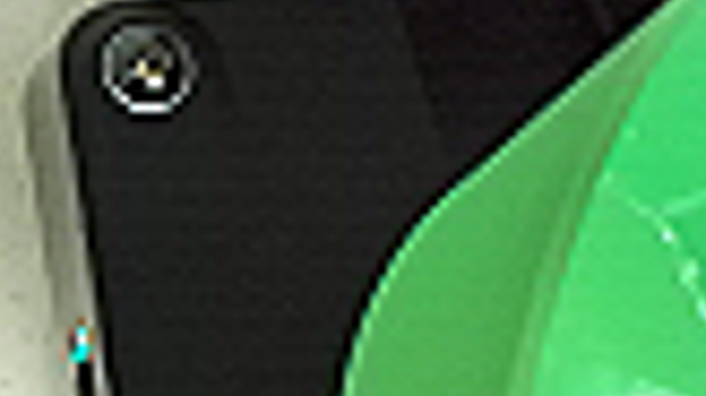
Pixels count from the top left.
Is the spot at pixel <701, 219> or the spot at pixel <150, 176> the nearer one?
The spot at pixel <701, 219>.
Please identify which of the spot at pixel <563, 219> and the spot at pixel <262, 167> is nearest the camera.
The spot at pixel <563, 219>.
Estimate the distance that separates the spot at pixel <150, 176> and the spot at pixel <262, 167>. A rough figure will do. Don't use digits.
Seven centimetres.
